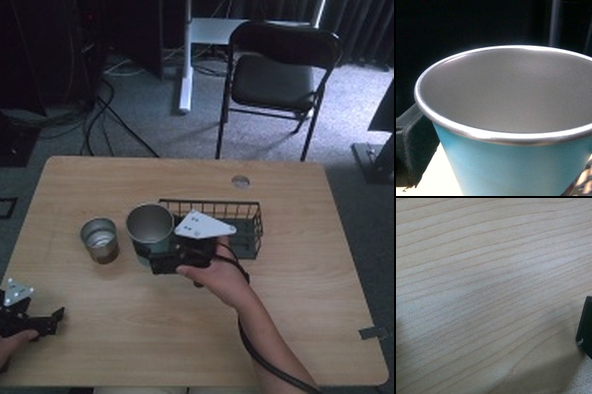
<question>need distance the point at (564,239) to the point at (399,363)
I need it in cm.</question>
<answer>12.0</answer>
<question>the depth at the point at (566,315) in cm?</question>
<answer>11.1</answer>
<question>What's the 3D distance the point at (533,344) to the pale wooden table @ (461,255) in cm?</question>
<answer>6.3</answer>
